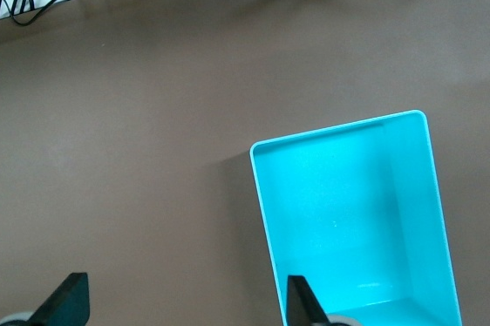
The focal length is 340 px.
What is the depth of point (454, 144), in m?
0.55
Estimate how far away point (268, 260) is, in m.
0.56
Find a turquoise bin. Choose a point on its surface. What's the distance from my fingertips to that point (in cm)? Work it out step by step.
Where the fingertips would meet: at (190, 282), depth ≈ 16.4 cm
Turquoise bin: at (349, 193), depth ≈ 55.5 cm
Ahead = object depth - fingertip depth = 55.5 - 16.4 = 39.1 cm
Right of the fingertips ≈ 23.5 cm
Down from the fingertips ≈ -0.4 cm
Straight-line distance = √(ahead² + right² + down²) = √(39.1² + 23.5² + (-0.4)²) = 45.6 cm
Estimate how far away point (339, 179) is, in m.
0.56
